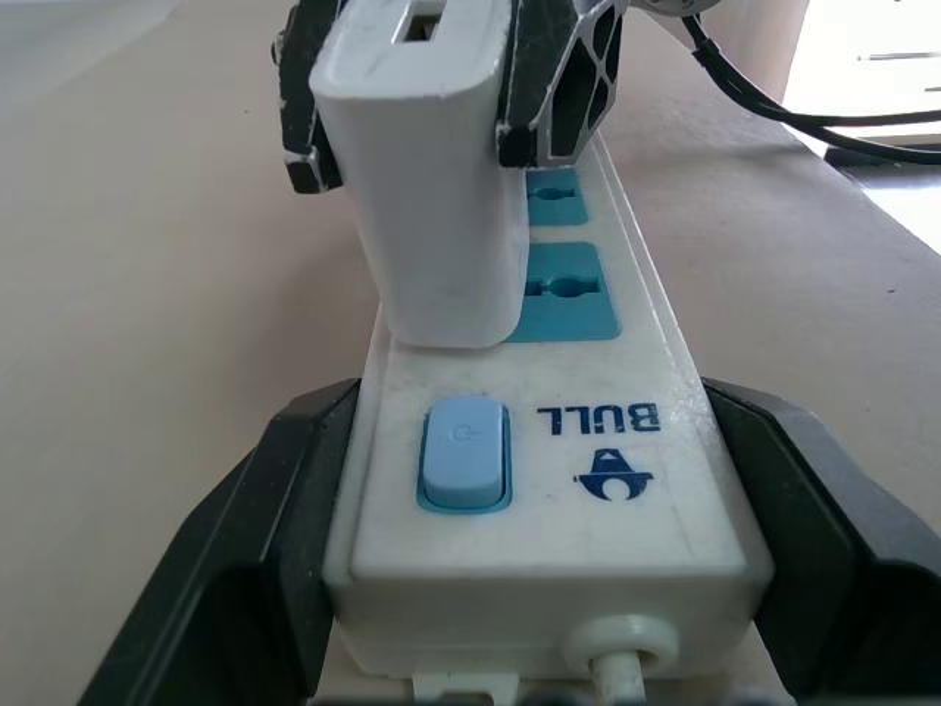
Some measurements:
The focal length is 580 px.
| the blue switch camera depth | 80mm |
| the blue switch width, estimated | 12mm |
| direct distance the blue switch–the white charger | 35mm |
